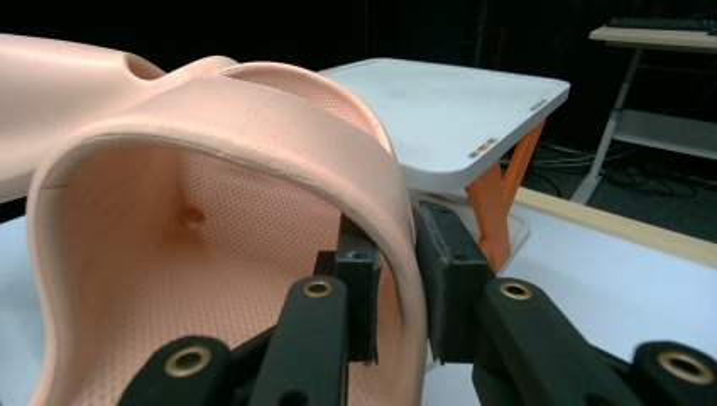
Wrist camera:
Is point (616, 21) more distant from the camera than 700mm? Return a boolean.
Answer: True
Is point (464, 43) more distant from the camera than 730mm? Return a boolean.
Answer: True
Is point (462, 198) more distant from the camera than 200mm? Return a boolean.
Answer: True
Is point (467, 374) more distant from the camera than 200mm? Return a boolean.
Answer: True
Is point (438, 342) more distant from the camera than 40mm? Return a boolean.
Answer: True
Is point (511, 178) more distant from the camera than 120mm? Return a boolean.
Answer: True
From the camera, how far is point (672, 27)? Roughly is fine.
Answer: 1341mm
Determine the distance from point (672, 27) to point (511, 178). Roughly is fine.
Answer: 1605mm
